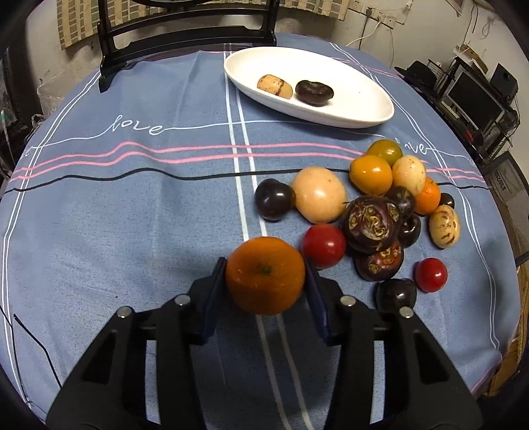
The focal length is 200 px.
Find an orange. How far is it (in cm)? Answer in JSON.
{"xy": [265, 271], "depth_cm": 9.7}
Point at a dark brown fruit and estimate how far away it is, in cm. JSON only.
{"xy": [381, 266], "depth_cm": 12.4}
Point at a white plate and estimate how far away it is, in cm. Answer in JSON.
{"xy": [359, 103], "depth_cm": 26.1}
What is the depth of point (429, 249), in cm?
15.4
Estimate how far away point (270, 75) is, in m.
0.191
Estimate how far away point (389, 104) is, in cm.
23.3
